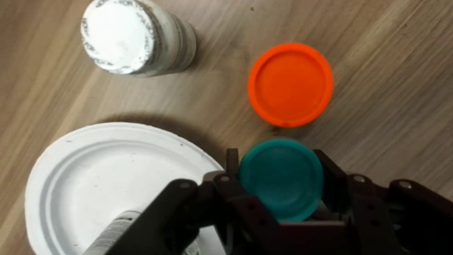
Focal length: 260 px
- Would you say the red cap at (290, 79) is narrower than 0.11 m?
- yes
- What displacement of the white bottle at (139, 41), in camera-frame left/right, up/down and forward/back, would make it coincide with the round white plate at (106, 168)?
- left by 0.070 m, down by 0.082 m, forward by 0.115 m
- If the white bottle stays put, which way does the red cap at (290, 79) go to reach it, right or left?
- left
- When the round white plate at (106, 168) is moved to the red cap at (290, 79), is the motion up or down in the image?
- up
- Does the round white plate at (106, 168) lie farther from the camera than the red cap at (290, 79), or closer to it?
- farther
